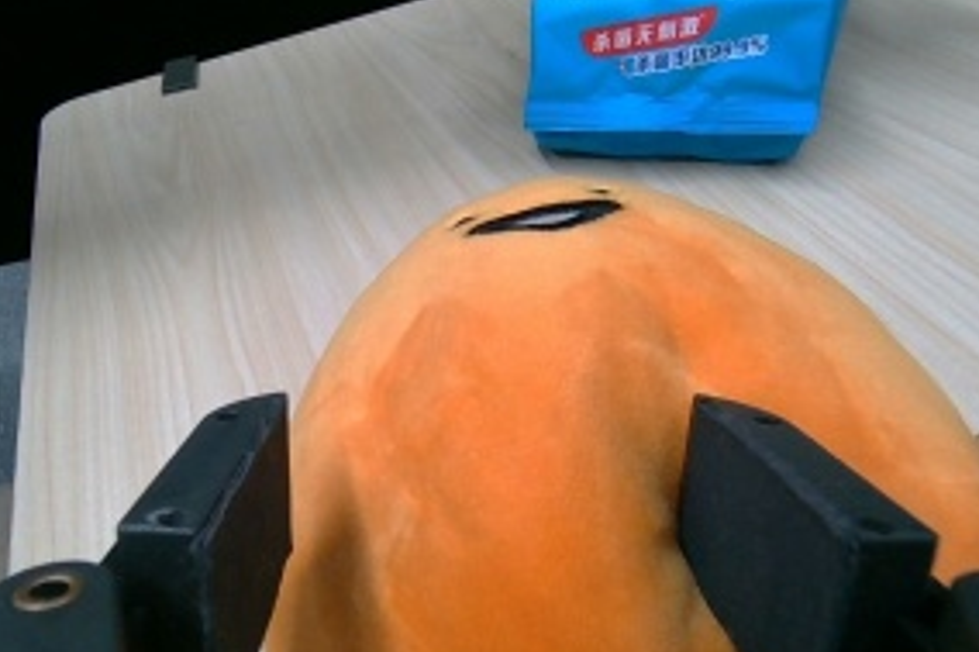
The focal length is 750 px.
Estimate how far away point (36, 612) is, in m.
0.06
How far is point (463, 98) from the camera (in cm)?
38.0
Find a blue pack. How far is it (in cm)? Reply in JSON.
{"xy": [680, 63], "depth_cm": 28.2}
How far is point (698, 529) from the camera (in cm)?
9.2
